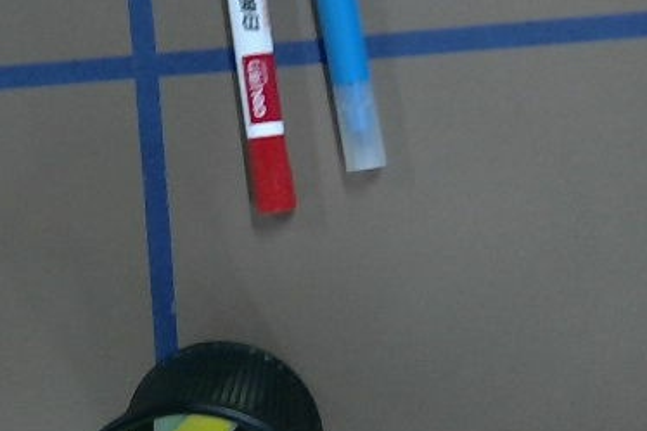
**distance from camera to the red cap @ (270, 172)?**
32 cm

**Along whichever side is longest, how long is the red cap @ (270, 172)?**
3 cm

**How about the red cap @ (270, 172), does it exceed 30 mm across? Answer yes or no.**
no

